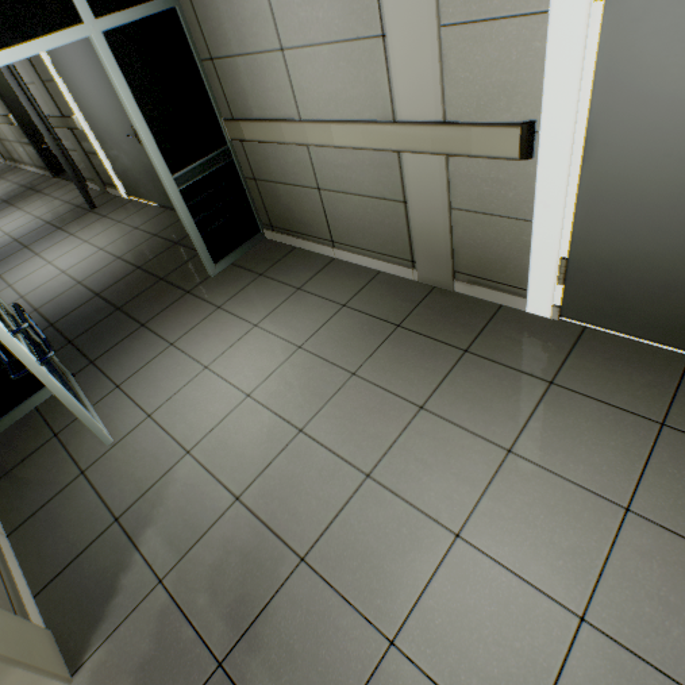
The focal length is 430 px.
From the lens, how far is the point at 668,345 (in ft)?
7.87

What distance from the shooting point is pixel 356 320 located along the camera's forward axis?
123 inches

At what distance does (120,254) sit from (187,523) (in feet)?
12.0

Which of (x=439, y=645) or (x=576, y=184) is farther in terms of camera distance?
(x=576, y=184)

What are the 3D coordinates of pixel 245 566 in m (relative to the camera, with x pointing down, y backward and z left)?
(1.05, -2.06, 0.46)

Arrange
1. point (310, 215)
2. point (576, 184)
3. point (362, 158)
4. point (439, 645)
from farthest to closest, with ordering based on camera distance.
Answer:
point (310, 215), point (362, 158), point (576, 184), point (439, 645)

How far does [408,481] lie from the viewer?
7.21 feet

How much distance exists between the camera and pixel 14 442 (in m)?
2.98

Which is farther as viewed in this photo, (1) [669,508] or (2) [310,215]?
(2) [310,215]

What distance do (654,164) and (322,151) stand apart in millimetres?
2000

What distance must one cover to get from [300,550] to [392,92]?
2474 mm

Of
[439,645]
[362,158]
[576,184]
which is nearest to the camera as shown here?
[439,645]

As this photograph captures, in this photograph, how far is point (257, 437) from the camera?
258cm

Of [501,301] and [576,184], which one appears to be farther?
[501,301]

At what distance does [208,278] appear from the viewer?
13.1 ft

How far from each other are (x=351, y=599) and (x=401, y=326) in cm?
167

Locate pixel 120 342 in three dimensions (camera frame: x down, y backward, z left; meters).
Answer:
(-0.01, -3.58, 1.89)

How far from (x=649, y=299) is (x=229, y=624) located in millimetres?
2541

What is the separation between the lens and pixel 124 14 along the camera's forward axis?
2.76 meters

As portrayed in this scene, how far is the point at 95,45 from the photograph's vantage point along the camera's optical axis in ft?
8.90

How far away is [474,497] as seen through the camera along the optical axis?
208 centimetres

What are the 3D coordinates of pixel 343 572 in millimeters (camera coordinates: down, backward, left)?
(1008, -1963, 0)

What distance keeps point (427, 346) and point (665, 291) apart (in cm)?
124
